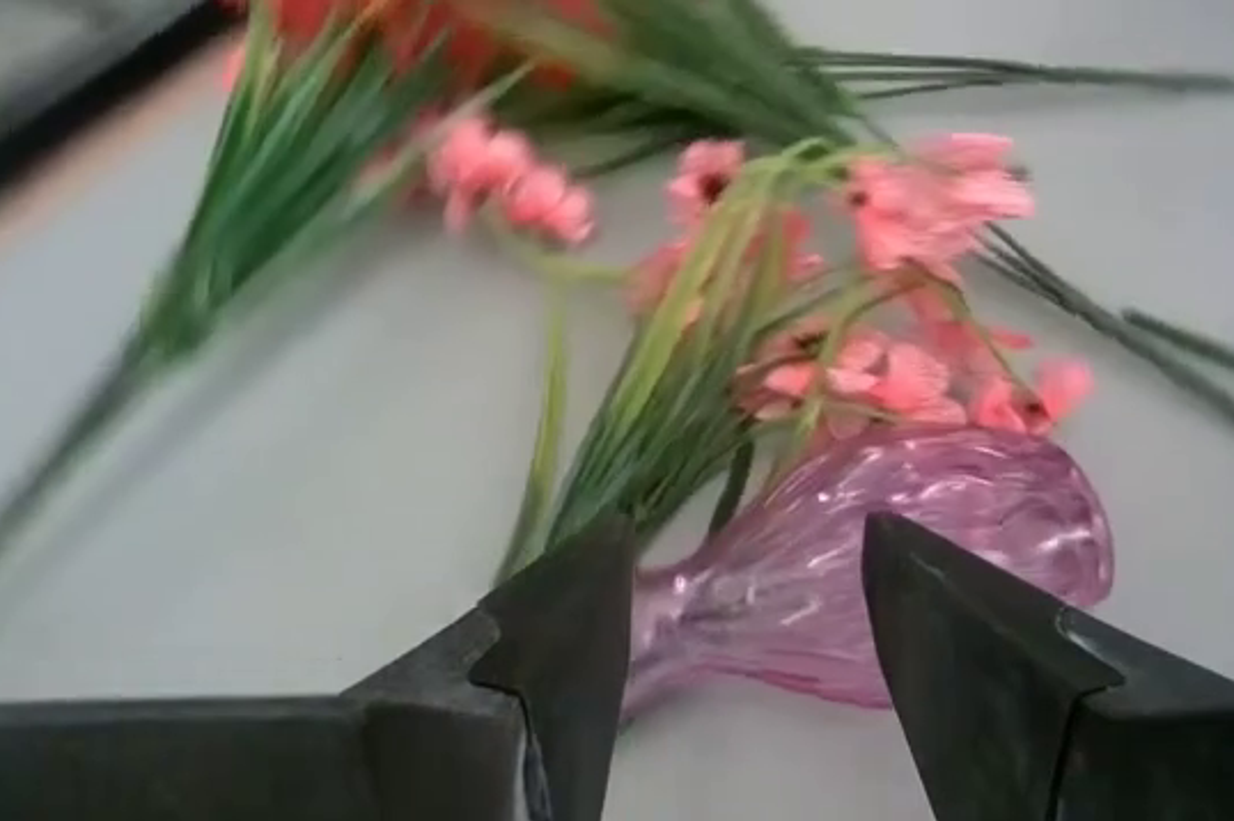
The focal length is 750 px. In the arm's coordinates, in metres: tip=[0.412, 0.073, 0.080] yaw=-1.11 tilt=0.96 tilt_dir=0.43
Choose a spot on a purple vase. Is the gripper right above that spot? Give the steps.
Purple vase: pixel (751, 611)
Spot straight below the gripper: (726, 636)
Error right in the image ≈ 0.005 m
Error up in the image ≈ 0.004 m
Image right, in the arm's axes = (cos(yaw), sin(yaw)) = (cos(-1.11), sin(-1.11)) = (0.445, -0.896)
Image up, in the arm's axes = (-sin(yaw), cos(yaw)) = (0.896, 0.445)
Move = error right × image right + error up × image up = 0.005 × (0.445, -0.896) + 0.004 × (0.896, 0.445) = (0.006, -0.003) m
Goal = tip + move = (0.412, 0.073) + (0.006, -0.003) = (0.418, 0.070) m
Distance to move = √(0.006² + (-0.003)²) = 0.007 m
Lined up (within 0.02 m)? 0.007 < 0.02, so yes
